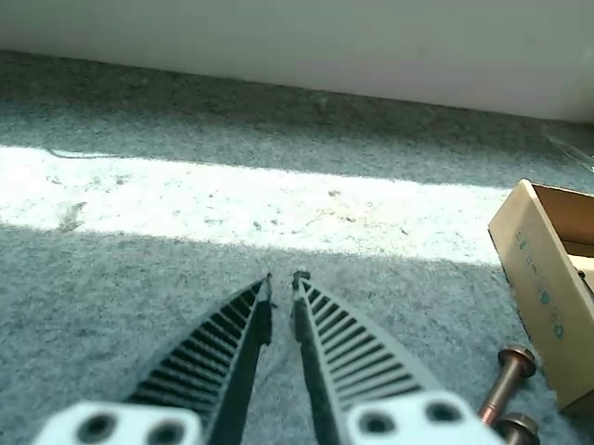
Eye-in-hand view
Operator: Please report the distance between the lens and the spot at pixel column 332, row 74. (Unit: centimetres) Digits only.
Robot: 45.1
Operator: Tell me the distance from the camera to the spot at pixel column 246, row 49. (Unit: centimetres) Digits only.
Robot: 42.2
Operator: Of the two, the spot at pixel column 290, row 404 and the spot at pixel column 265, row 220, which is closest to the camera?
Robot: spot at pixel column 290, row 404
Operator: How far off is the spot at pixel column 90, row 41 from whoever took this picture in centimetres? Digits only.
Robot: 39.9
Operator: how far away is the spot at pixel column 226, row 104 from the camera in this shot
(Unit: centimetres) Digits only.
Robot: 40.1
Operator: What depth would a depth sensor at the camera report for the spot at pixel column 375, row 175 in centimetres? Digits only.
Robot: 36.4
